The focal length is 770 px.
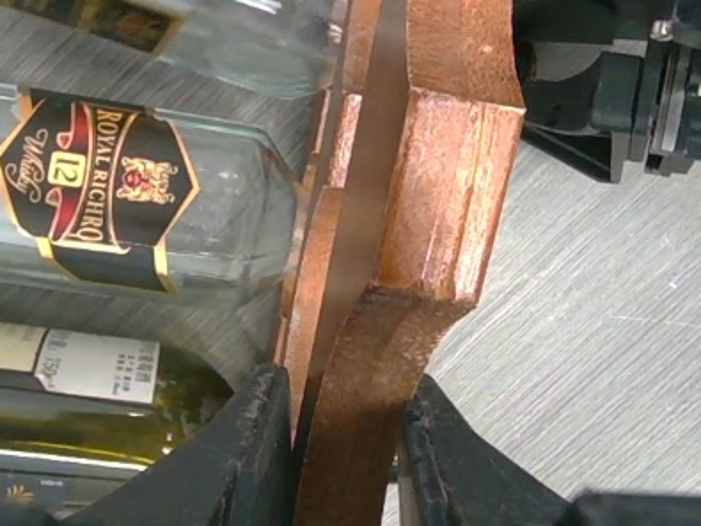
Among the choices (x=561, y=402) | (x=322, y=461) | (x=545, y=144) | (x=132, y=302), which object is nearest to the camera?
(x=322, y=461)

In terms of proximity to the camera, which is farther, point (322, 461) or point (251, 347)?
point (251, 347)

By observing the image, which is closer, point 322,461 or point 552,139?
point 322,461

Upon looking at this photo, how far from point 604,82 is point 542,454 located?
0.231 m

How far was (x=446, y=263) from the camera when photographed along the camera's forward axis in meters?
0.098

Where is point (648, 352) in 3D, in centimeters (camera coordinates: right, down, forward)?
(15.3, 4.6, 39.0)

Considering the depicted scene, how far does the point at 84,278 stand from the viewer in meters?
0.284

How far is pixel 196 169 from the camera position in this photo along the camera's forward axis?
11.15 inches

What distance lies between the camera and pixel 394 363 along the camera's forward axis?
11.4 centimetres

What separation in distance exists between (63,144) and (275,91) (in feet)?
0.300

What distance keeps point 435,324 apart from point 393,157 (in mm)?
24

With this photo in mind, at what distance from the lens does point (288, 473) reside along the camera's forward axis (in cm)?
12.3

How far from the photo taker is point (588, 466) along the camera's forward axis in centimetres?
40.2

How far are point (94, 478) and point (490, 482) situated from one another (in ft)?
0.812

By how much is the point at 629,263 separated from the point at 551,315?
46mm

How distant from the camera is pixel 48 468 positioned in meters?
0.292

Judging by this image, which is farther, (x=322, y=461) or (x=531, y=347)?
(x=531, y=347)

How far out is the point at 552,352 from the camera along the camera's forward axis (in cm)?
38.6

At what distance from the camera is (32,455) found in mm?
290

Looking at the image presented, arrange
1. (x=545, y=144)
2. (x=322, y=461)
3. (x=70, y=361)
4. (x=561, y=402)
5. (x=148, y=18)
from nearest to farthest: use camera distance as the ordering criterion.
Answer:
1. (x=322, y=461)
2. (x=148, y=18)
3. (x=70, y=361)
4. (x=545, y=144)
5. (x=561, y=402)

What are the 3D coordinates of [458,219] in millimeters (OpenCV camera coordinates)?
(14, -5, 97)

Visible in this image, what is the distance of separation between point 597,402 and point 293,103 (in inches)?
8.47

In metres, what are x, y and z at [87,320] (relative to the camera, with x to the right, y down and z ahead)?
(-0.124, 0.027, 0.360)
